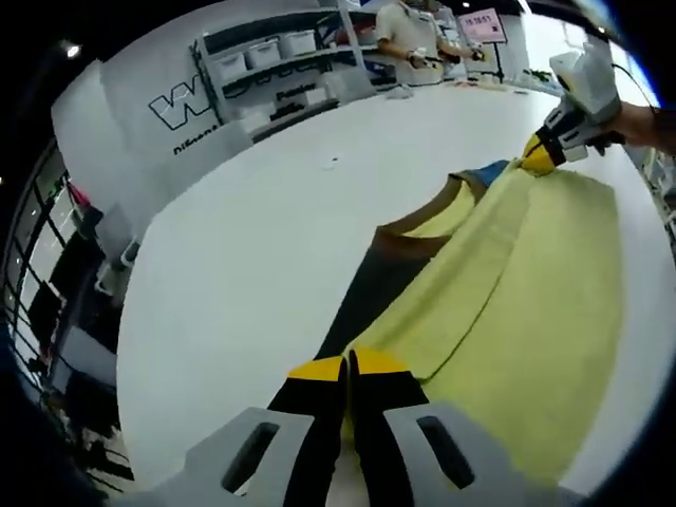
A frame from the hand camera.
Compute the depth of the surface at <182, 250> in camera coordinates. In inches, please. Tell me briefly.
In camera coordinates, the surface at <182, 250> has a depth of 11.7 inches.
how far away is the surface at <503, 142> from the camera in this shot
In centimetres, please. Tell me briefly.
In camera coordinates, the surface at <503, 142> has a depth of 27.8 centimetres.
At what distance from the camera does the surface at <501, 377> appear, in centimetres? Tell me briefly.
The depth of the surface at <501, 377> is 8.4 centimetres.
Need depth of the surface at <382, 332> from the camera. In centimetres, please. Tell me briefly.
Relative to the camera, the surface at <382, 332> sits at a depth of 12.0 centimetres.
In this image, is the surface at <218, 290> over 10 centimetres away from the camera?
yes
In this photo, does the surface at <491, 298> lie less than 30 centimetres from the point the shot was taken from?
yes
